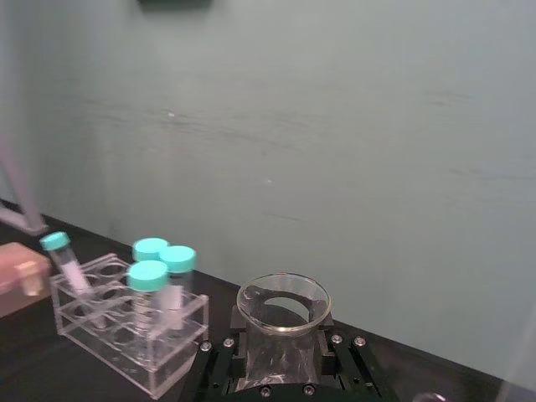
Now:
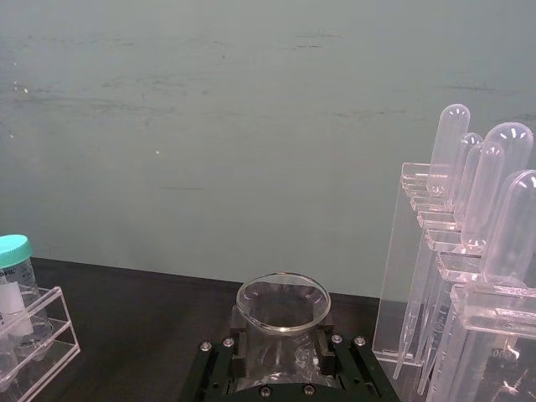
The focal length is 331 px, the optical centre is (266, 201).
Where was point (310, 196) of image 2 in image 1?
[411, 247]
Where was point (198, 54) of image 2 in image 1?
[324, 99]
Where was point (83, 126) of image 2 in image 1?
[209, 149]
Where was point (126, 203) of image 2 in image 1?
[231, 221]
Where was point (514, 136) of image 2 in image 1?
out of view
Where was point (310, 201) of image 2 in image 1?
[410, 252]
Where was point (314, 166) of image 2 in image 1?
[421, 218]
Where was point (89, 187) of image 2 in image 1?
[202, 201]
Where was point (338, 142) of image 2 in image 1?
[452, 199]
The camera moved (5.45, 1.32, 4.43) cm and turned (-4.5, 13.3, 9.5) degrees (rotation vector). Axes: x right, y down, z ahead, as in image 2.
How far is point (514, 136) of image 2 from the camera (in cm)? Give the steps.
Same point in image 1: out of view, so can't triangulate
Depth by eye ≈ 11.5 cm
